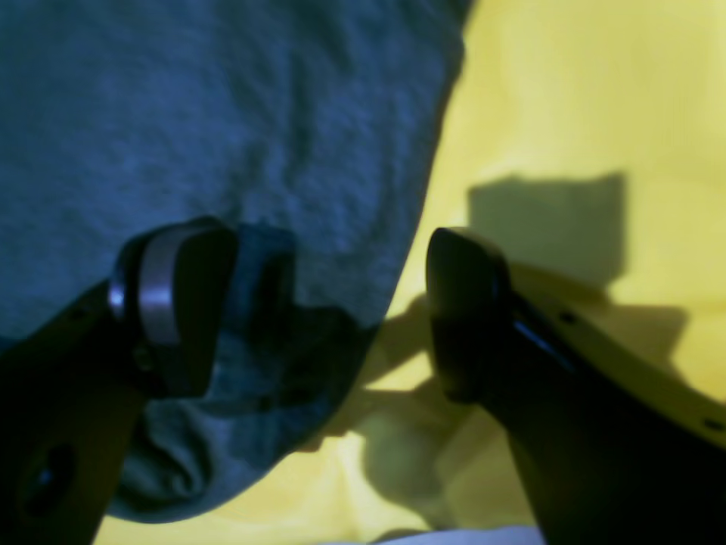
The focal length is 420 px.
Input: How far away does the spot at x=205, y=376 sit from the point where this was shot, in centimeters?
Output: 9.1
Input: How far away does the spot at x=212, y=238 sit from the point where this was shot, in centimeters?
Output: 9.5
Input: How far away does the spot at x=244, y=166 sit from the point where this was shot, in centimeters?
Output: 12.9
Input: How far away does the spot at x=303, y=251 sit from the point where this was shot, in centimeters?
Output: 13.2
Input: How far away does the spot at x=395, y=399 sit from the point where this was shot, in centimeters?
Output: 14.5
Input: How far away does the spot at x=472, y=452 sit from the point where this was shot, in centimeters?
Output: 14.8
